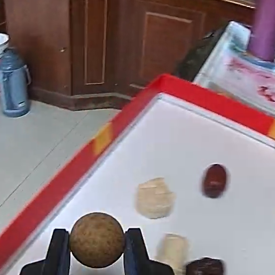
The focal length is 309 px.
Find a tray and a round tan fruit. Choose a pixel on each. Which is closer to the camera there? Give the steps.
Tray: at (61, 190), depth ≈ 19.7 cm
Round tan fruit: at (96, 247), depth ≈ 11.1 cm
Compare the depths: 11.1 < 19.7
Answer: round tan fruit
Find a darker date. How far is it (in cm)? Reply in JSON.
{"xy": [204, 273], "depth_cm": 15.5}
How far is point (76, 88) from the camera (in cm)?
163.4
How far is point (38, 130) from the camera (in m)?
1.569
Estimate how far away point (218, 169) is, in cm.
21.8
